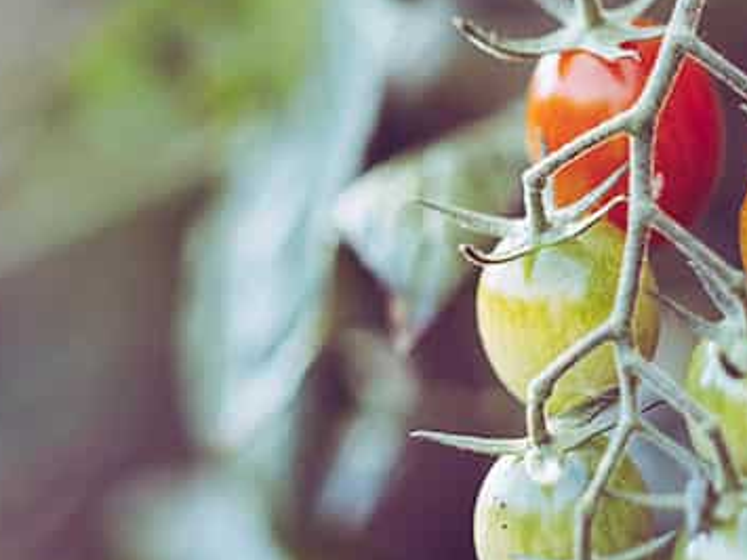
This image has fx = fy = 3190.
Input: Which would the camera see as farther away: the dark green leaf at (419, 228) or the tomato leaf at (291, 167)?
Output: tomato leaf
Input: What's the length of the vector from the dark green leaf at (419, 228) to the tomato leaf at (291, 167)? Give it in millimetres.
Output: 83
